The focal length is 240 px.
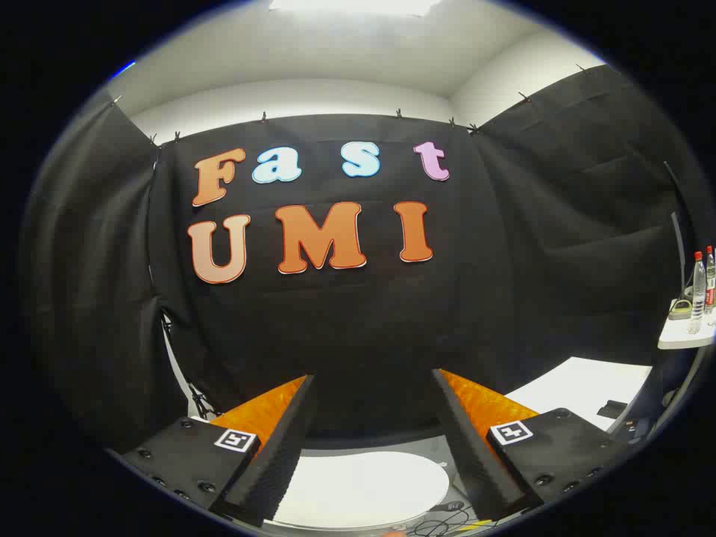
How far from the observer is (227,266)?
3.483 ft

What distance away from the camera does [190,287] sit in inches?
41.71

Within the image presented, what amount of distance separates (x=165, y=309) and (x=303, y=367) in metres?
0.851

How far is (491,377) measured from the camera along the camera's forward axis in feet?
3.979

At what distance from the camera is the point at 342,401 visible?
1.135 m

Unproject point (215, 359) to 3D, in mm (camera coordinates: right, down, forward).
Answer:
(-817, 570, 1120)

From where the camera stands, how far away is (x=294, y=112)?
137.7 centimetres

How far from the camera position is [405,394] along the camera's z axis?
116.6 centimetres

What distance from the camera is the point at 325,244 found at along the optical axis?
112.7cm

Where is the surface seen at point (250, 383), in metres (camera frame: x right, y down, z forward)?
(-0.615, 0.725, 1.128)

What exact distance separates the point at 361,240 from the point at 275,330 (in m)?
0.651

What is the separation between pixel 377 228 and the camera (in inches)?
46.40

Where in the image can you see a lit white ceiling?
(349, 52)

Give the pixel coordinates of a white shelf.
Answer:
(685, 339)

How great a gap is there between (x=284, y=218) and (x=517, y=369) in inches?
68.49

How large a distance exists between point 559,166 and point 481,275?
0.905 metres
